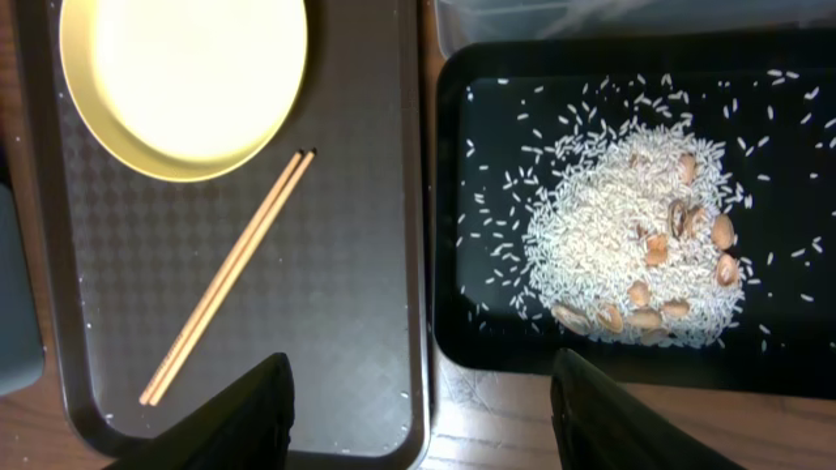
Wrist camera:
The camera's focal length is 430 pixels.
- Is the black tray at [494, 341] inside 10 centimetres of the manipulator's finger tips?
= no
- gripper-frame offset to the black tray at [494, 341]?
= right by 5.2 centimetres, down by 11.2 centimetres, forward by 15.5 centimetres
